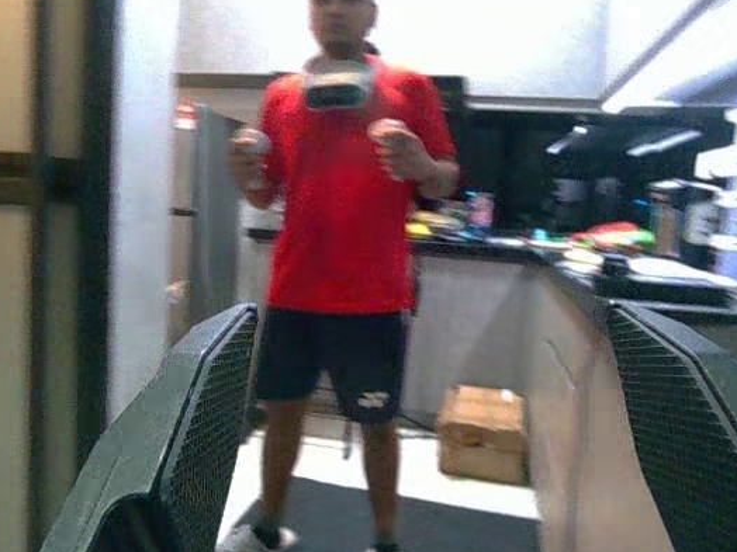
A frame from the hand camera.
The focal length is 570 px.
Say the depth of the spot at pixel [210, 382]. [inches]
It's 3.3 inches away.
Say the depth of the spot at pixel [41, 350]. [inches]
It's 36.9 inches away.
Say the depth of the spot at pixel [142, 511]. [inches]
It's 2.5 inches away.
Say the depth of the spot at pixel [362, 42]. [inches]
It's 48.7 inches away.
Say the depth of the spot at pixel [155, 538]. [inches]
It's 2.7 inches away.
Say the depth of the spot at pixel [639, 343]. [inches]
It's 3.9 inches away.
